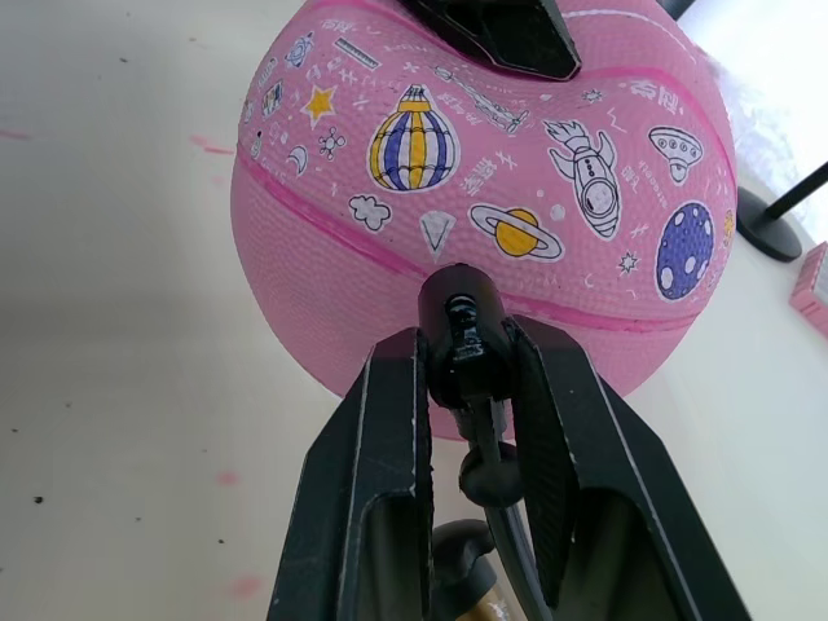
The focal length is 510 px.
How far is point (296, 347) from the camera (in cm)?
15.2
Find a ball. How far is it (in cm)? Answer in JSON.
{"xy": [397, 161], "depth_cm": 11.4}
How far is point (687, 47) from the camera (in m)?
0.143
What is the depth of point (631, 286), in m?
0.124
